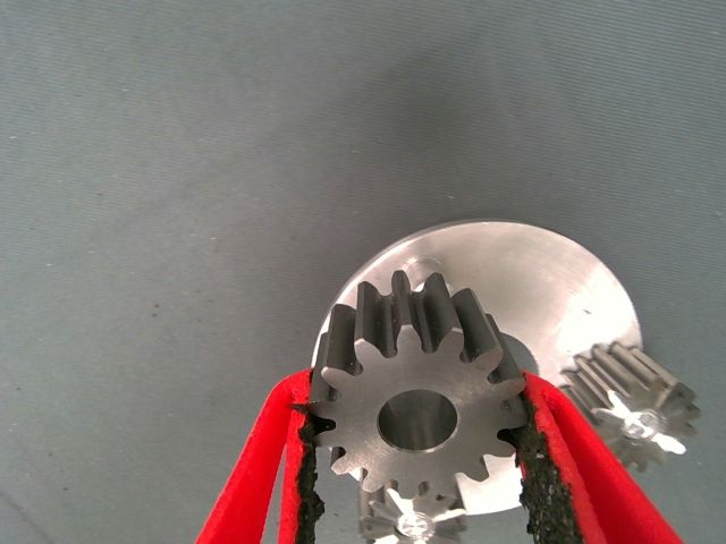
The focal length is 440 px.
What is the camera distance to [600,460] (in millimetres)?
69

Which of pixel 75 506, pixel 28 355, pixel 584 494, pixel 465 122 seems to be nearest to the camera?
pixel 584 494

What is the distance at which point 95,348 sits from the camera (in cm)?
18.2

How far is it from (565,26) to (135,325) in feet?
0.65

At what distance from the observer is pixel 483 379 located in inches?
3.13

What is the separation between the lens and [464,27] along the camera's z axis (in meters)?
0.15

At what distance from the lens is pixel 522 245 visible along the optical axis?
0.551 feet

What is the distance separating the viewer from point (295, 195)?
16.6cm

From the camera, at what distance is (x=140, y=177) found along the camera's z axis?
0.16m

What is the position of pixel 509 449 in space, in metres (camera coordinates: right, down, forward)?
(0.027, 0.033, 0.086)

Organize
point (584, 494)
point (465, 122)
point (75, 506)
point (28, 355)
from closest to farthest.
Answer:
1. point (584, 494)
2. point (465, 122)
3. point (28, 355)
4. point (75, 506)

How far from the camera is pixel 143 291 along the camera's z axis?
0.575 feet

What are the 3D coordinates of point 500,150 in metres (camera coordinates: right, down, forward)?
(0.048, -0.048, 0.164)

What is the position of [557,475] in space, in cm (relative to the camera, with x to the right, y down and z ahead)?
(3.0, 3.2, 7.0)

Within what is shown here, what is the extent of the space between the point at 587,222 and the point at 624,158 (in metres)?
0.03

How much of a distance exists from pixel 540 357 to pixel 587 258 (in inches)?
1.78

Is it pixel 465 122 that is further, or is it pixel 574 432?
pixel 465 122

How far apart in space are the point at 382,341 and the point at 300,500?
30 mm

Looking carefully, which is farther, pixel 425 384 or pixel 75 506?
pixel 75 506

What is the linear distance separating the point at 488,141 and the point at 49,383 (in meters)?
0.20

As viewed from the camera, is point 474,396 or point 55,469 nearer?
point 474,396

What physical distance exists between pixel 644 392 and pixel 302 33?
176 millimetres

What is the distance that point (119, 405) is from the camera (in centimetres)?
19.1
